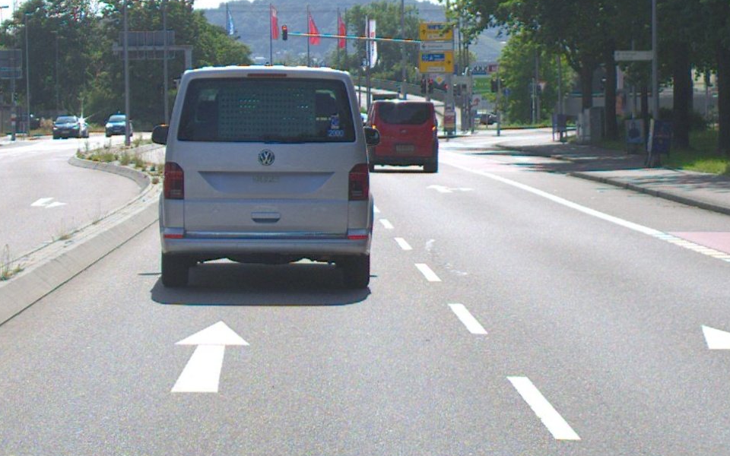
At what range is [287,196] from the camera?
21.8 metres

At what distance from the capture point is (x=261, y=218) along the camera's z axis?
21581 mm

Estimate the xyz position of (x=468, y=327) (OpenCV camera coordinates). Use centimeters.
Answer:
(77, 74, 1953)

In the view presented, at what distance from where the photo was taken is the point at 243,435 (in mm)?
12635

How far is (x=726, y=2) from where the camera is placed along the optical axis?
69616 millimetres

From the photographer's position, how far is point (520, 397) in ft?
47.8

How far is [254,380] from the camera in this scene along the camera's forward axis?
50.0 feet

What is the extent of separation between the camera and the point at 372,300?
22147 mm

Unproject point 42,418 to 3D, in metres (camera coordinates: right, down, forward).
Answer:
(-1.63, 0.96, 13.20)

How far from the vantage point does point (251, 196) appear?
70.3 feet

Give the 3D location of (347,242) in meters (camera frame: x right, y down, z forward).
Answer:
(-0.15, 0.12, 21.67)

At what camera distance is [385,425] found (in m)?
13.1
